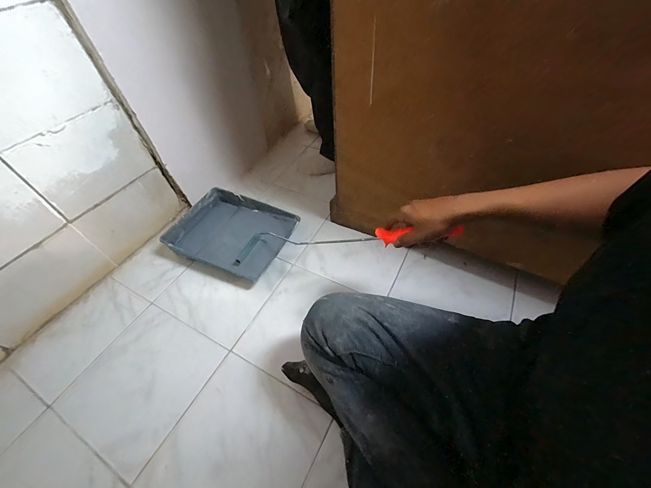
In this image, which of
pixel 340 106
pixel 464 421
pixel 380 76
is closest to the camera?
pixel 464 421

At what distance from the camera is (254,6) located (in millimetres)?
1078

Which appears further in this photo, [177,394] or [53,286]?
[53,286]

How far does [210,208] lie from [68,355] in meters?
0.574

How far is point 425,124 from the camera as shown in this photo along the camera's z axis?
23.35 inches

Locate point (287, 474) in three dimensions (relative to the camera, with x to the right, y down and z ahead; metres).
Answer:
(-0.074, 0.452, 0.549)

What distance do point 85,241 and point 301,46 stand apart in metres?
0.846

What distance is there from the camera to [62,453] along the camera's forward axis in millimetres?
600

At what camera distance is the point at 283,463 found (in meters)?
0.561

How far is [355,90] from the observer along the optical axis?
600mm

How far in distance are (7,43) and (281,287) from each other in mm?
788

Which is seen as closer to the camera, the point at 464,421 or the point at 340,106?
the point at 464,421

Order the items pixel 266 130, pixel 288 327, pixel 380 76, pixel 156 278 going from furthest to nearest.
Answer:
pixel 266 130
pixel 156 278
pixel 288 327
pixel 380 76

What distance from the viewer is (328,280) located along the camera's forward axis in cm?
83.6

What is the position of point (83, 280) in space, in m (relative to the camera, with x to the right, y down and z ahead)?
(-0.739, 0.111, 0.854)

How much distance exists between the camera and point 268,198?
1.136 m

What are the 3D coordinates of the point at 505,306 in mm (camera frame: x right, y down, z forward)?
(478, 165, 743)

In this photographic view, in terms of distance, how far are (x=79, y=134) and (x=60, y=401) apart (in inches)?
25.94

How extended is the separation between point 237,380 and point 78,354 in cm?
45.0

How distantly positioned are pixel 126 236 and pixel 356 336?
0.852 metres

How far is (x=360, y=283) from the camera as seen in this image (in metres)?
0.843

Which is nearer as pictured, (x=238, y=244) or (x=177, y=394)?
(x=177, y=394)

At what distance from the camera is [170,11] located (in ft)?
3.272
